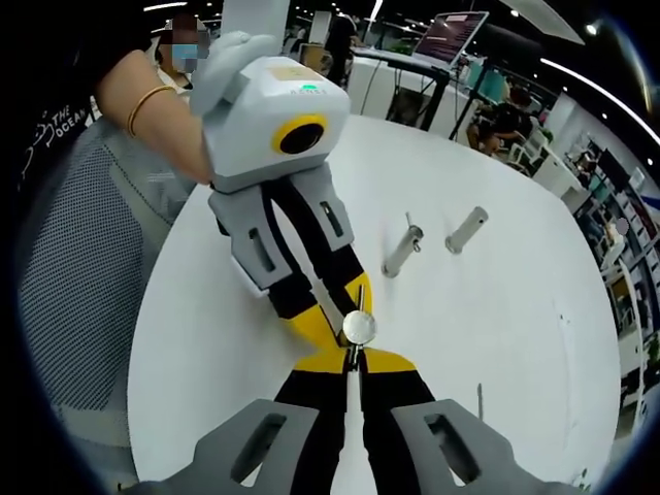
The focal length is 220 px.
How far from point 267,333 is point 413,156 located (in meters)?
0.37

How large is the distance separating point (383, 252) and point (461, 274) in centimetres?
10.0

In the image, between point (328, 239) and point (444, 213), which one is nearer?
point (328, 239)

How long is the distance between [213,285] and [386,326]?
0.525 ft

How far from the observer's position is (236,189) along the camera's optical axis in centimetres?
10.7

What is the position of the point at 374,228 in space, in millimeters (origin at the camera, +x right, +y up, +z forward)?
(35, 27, 244)

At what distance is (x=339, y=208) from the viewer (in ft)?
0.48

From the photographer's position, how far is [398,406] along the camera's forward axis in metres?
0.06

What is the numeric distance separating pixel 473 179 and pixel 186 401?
54.5cm

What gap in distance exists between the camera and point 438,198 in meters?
0.30

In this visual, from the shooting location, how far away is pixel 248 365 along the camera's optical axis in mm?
143

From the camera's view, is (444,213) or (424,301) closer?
(424,301)

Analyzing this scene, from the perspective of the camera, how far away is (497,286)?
231 mm

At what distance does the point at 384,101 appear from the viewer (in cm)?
152.7

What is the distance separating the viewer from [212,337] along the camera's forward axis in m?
0.15

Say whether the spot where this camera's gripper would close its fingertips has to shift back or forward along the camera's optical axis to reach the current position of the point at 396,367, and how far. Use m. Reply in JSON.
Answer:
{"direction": "back", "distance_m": 0.039}

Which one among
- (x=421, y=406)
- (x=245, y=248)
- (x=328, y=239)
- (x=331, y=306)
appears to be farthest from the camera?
(x=331, y=306)

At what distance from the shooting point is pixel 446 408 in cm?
5.3

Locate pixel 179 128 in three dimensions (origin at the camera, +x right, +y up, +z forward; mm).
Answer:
(-117, 88, 104)

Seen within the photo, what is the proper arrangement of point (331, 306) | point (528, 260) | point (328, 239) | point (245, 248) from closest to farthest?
point (245, 248)
point (328, 239)
point (331, 306)
point (528, 260)

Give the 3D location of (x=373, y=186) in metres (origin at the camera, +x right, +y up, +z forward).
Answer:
(0.041, 0.090, 0.288)

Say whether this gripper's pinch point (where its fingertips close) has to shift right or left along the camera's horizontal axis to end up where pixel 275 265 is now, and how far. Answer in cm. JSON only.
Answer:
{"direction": "left", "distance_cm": 4.2}

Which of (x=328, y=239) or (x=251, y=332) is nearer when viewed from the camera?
(x=328, y=239)

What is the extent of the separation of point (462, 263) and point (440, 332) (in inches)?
3.87

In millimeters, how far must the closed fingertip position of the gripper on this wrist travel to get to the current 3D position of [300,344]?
54

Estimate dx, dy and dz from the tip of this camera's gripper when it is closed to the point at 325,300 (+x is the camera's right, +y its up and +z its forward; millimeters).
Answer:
(-20, 20, 62)

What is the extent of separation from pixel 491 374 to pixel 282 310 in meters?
0.22
